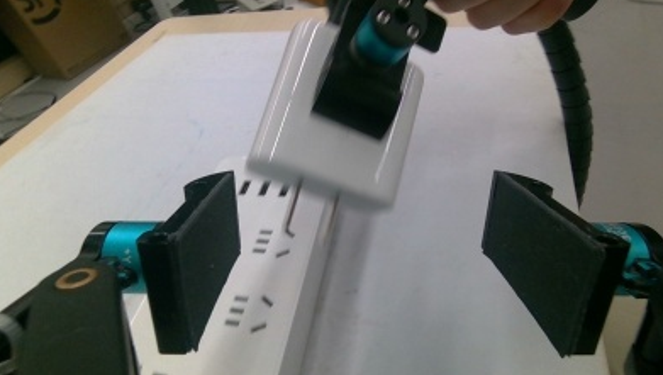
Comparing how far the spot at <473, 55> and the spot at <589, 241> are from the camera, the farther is the spot at <473, 55>.
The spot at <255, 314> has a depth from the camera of 0.181 m.
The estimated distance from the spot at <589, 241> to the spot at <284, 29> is 0.489 m.
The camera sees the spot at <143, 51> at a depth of 0.518 m.
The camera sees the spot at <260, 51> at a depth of 0.450 m.
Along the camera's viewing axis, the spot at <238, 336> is 0.174 m out.
